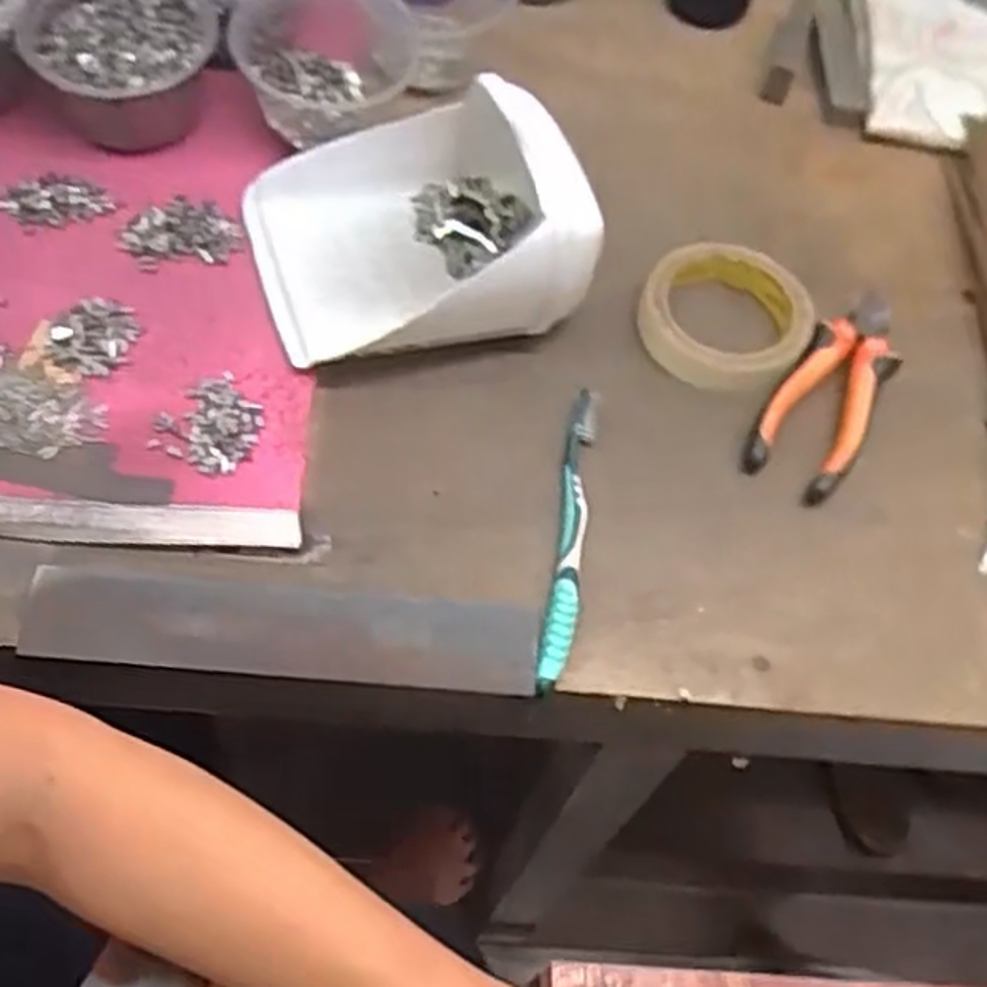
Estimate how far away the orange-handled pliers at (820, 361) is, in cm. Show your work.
Edges: (889, 332), (803, 494)
Actual size across the view ≈ 10.3 cm
Size in the image = √((889 − 803)² + (494 − 332)²) = 183 px
Focal length ≈ 1020 px
Depth = focal length × actual size ÷ size in the image = 1020 × 10.3 ÷ 183 = 57.4 cm
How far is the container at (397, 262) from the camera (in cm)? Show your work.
Edges: (269, 310), (585, 173)
Actual size across the view ≈ 19.2 cm
Size in the image = √((585 − 269)² + (310 − 173)²) = 344 px
Depth = focal length × actual size ÷ size in the image = 1020 × 19.2 ÷ 344 = 56.9 cm
